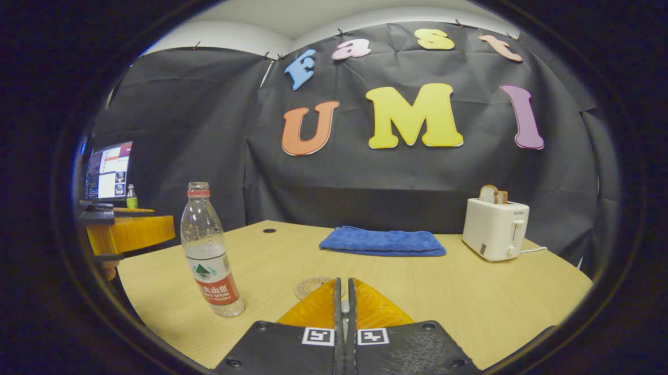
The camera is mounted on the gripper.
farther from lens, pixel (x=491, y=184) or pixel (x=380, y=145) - pixel (x=380, y=145)
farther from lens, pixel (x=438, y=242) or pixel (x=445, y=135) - pixel (x=445, y=135)
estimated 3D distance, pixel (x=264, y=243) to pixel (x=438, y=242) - 22.3 inches
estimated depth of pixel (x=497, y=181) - 18.7 inches
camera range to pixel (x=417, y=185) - 25.0 inches
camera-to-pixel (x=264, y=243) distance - 22.9 inches
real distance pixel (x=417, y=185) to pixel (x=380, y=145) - 8.8 inches
